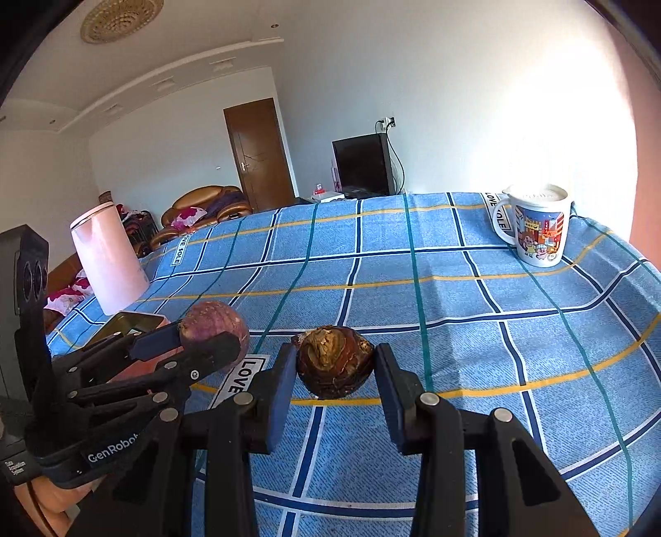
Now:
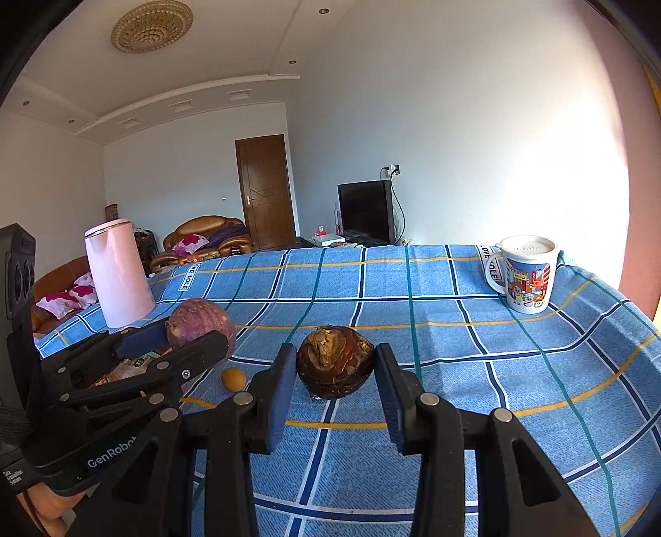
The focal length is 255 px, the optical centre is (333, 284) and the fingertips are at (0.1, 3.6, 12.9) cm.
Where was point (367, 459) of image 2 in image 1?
[366, 442]
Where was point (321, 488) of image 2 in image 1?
[316, 477]
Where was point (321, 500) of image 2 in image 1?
[316, 491]
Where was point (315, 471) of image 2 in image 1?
[310, 457]
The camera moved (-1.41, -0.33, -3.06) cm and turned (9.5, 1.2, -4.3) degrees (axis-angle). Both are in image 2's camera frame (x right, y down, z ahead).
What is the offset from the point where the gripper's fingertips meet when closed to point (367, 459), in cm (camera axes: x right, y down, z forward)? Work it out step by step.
Same point in image 1: (366, 442)
Lens distortion: too large to triangulate
Depth by eye ≈ 15.1 cm
Right of the camera ≈ 2.4 cm
Down from the camera ≈ 12.6 cm
Offset = (right, down, depth) − fingertips = (2.4, 12.6, 15.1) − (0.1, 3.6, 12.9) = (2.3, 9.0, 2.2) cm
Between the fingers? no
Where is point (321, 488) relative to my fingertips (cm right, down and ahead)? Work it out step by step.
Same point in image 1: (316, 477)
Lens distortion: too large to triangulate
Depth by eye ≈ 13.2 cm
Right of the camera ≈ -0.8 cm
Down from the camera ≈ 13.9 cm
Offset = (right, down, depth) − fingertips = (-0.8, 13.9, 13.2) − (0.1, 3.6, 12.9) = (-0.9, 10.3, 0.3) cm
Between the fingers? no
